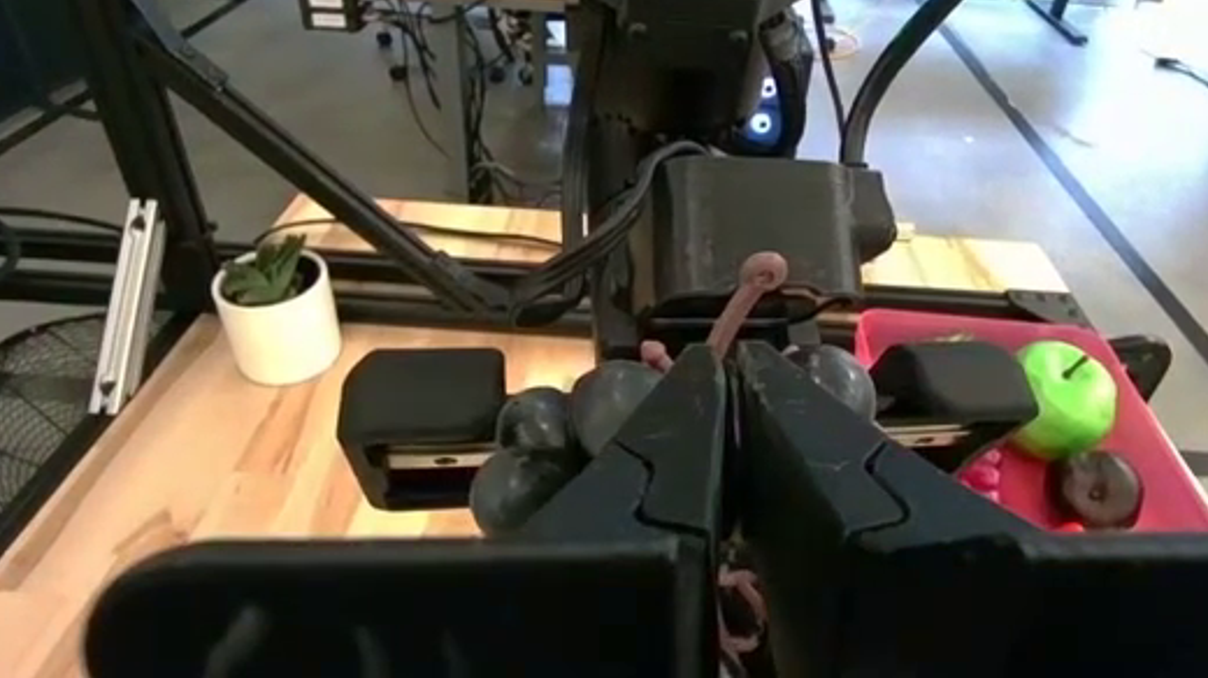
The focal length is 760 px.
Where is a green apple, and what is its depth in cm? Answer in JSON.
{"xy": [1074, 386], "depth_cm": 51.1}
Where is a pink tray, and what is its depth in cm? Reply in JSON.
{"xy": [1176, 507], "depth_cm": 45.8}
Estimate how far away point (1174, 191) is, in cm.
275.3
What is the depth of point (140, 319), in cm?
54.5
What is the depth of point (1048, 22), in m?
4.41
